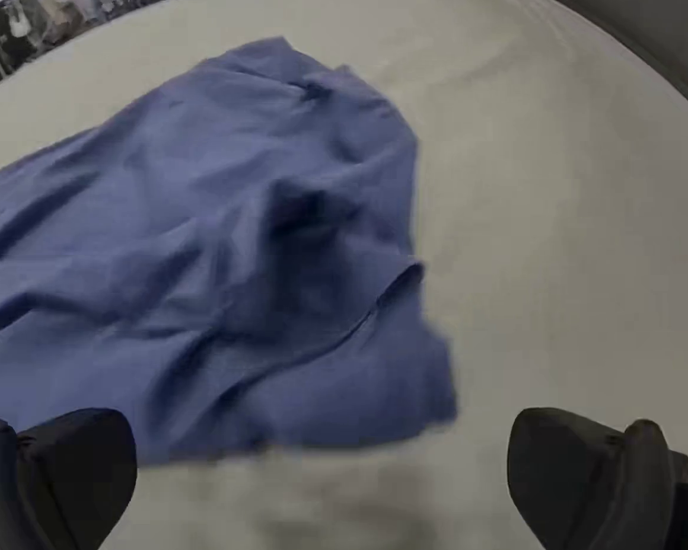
pixel (404, 92) distance to camera = 10.3 inches
pixel (322, 54) range from camera = 12.5 inches
depth of pixel (188, 35) = 16.9 inches
estimated depth of pixel (201, 480) = 4.8 inches
pixel (403, 250) distance from viewpoint = 6.9 inches
pixel (188, 35) ↔ pixel (201, 480) distance = 24.1 inches
